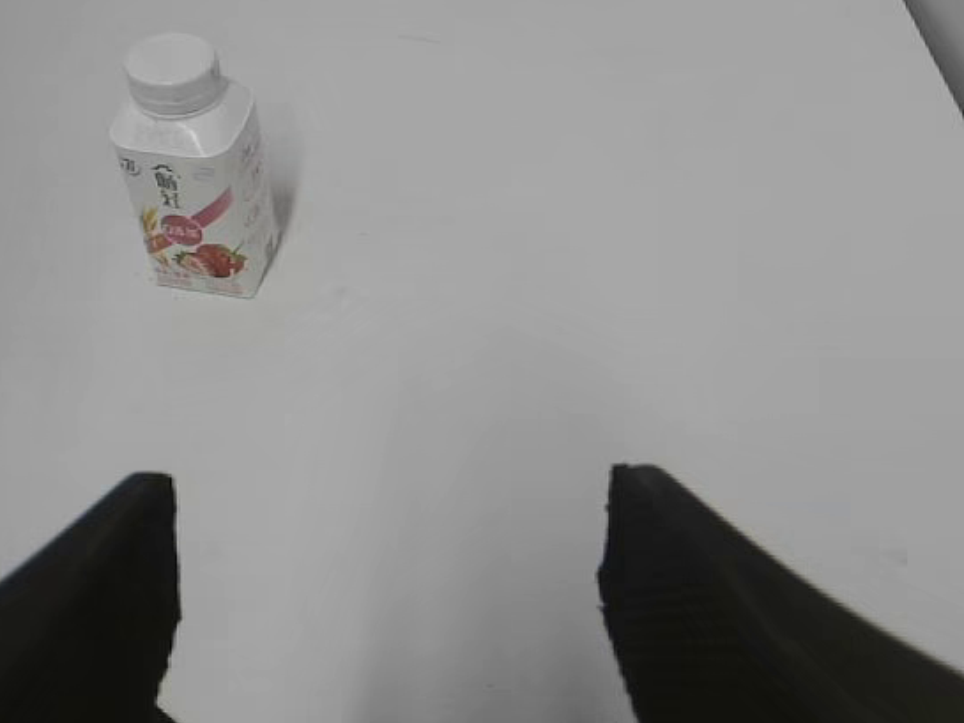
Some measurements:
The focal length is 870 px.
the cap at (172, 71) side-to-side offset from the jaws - 8.6 centimetres left.
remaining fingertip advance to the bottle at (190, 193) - 28.2 centimetres.
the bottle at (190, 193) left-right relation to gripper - Left.
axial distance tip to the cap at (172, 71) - 27.9 centimetres.
